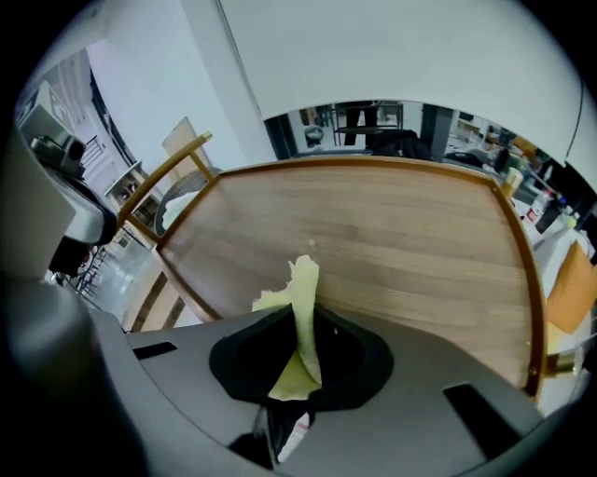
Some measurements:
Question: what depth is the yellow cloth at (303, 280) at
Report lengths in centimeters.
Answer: 11.6

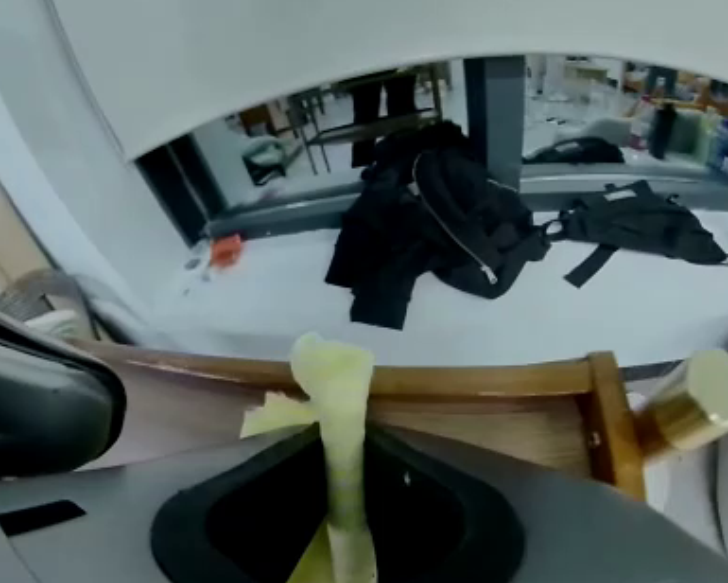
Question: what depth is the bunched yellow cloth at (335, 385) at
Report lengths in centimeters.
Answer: 10.8

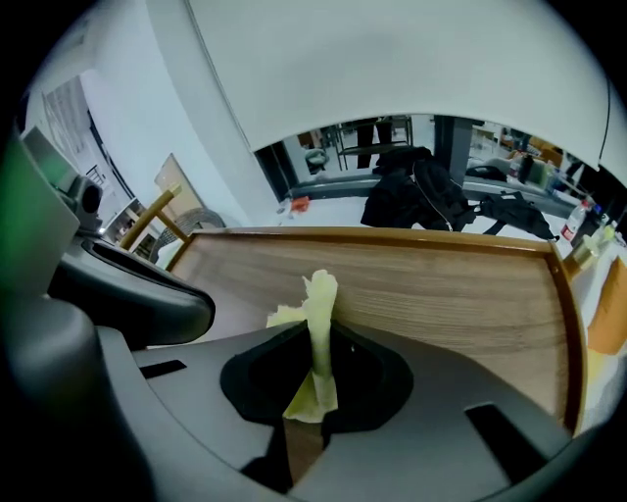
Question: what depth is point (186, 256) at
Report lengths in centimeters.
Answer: 27.9

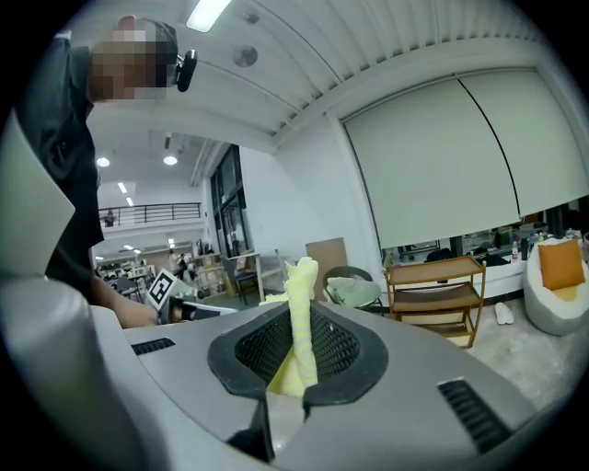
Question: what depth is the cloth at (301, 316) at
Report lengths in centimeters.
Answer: 9.4

